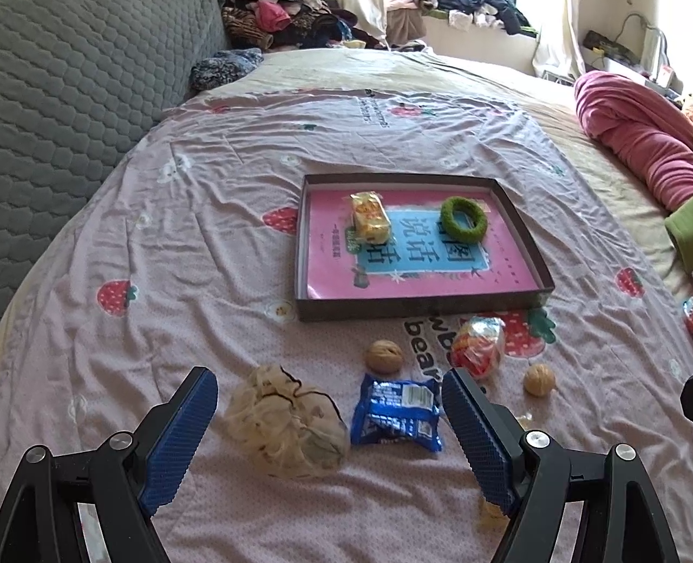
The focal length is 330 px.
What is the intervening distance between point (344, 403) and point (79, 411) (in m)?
0.28

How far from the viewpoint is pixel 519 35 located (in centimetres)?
204.7

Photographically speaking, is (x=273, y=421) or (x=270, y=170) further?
(x=270, y=170)

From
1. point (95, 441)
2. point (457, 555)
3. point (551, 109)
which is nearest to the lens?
point (457, 555)

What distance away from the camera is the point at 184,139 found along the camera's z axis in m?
0.61

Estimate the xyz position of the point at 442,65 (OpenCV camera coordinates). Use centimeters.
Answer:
(41.0, -90.1, 115.7)

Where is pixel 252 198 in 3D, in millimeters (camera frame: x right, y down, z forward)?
(-143, -126, 486)

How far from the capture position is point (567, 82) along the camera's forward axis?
1942mm

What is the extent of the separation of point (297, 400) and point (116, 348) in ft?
0.72

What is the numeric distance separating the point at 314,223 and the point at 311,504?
0.34 m

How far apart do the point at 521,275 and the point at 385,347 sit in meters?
0.22

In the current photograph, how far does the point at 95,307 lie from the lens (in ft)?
1.10

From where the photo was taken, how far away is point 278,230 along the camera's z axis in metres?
0.45

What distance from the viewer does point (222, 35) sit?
1.18 m

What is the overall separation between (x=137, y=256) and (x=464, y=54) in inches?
114.69

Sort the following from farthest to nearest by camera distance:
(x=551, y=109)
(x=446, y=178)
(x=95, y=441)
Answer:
1. (x=551, y=109)
2. (x=446, y=178)
3. (x=95, y=441)

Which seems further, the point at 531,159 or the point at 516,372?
the point at 531,159

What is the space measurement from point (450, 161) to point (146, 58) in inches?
35.08

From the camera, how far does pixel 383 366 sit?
12.25 inches

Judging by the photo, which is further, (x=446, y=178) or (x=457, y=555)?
(x=446, y=178)

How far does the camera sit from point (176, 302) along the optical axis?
0.35 metres

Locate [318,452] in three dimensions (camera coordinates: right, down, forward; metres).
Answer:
(-0.021, 0.136, 0.242)

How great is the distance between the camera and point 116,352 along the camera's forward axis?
0.983ft
